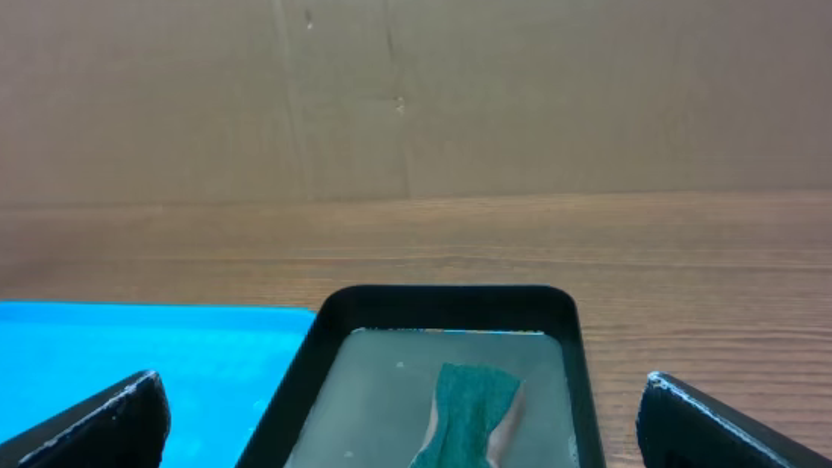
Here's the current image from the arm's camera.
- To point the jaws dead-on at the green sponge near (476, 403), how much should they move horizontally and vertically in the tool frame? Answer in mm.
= 45 right, then 151 down
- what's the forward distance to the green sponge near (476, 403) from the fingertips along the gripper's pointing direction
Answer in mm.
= 148
